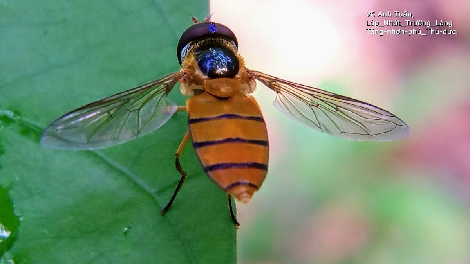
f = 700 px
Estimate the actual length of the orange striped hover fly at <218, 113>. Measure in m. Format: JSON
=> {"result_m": 0.018}
